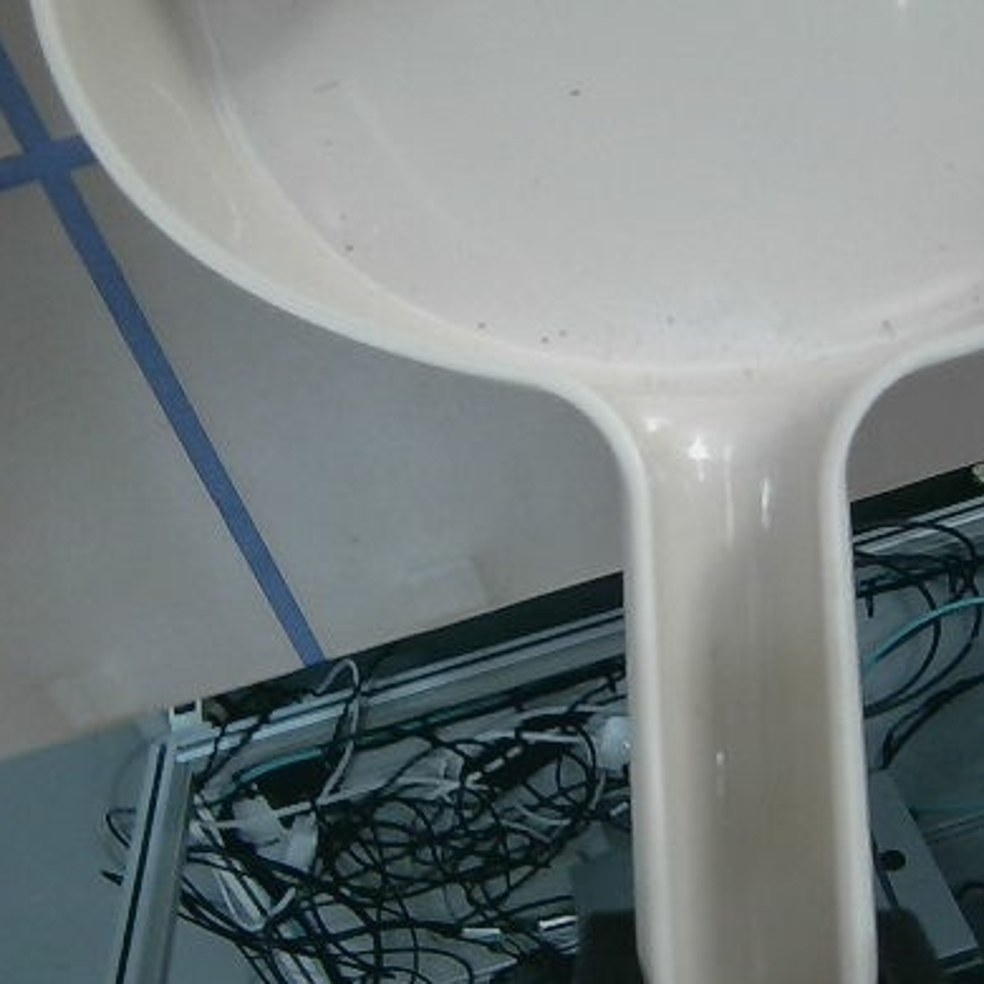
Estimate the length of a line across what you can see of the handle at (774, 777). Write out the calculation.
Real span ≈ 2.8 cm
Opposite edges: (634, 784), (863, 774)
Span in the image = sqrt((863 - 634)^2 + (784 - 774)^2) = 229 px
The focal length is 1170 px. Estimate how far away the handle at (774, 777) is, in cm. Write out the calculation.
Depth = focal length * real span / span in the image = 1170 * 2.8 / 229 = 14.3 cm
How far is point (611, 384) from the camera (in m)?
0.157
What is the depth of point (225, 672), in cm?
54.9
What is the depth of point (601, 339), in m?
0.208
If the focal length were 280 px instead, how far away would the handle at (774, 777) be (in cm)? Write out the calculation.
Depth = focal length * real span / span in the image = 280 * 2.8 / 229 = 3.4 cm
